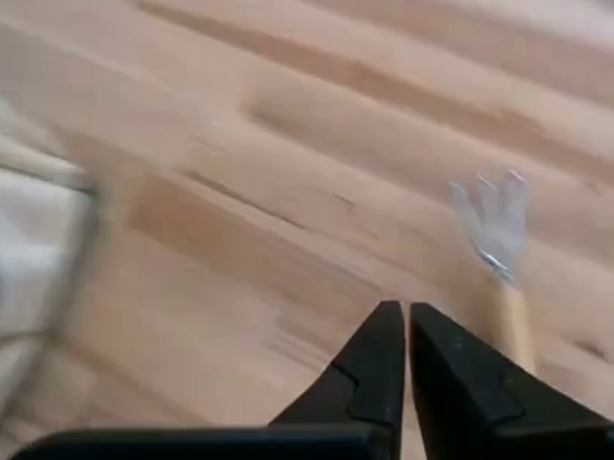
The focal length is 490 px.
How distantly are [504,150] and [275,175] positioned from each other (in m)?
0.138

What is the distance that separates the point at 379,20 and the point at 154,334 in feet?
0.784

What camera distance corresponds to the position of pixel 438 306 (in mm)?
270

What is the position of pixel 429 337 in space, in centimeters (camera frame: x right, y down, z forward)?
(2.2, 1.9, 8.4)

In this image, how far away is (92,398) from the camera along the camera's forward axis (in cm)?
31.1

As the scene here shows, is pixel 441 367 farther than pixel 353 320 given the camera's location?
No

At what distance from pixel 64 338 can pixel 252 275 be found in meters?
0.127

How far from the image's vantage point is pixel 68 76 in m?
0.353

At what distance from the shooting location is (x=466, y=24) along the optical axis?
0.292 meters

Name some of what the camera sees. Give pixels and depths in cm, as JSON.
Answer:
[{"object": "wood-handled fork", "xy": [498, 251], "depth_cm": 26.7}]

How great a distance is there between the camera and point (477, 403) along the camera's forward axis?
6.1 centimetres

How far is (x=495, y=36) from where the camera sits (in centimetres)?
28.6

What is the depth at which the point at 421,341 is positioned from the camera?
8.6 cm

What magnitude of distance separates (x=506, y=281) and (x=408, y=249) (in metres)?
0.058

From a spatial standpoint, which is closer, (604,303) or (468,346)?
(468,346)

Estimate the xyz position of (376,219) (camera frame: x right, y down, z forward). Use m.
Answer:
(0.042, -0.006, 0.286)

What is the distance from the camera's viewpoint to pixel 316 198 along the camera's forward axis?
0.297 metres

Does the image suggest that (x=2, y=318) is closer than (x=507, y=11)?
Yes
